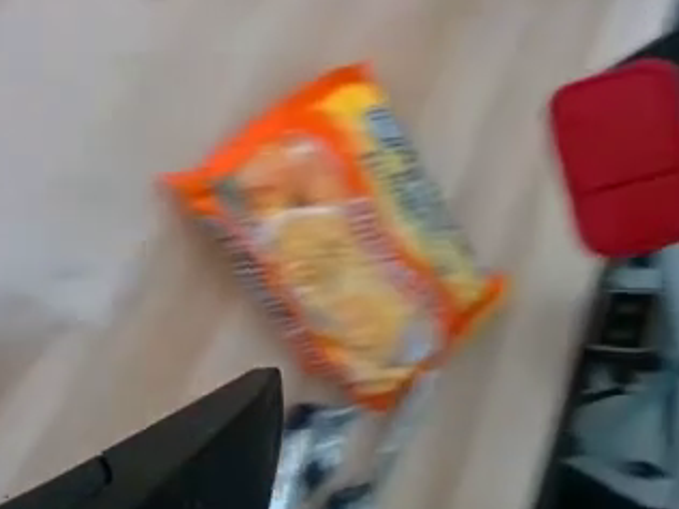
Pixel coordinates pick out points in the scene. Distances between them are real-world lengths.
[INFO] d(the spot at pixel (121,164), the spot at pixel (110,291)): 0.050m
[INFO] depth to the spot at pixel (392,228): 0.315m
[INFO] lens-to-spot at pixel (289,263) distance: 0.290m
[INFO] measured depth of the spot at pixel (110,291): 0.279m
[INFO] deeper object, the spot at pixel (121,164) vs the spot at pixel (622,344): The spot at pixel (622,344)
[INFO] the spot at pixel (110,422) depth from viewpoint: 0.276m
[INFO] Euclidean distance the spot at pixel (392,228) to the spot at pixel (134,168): 0.110m
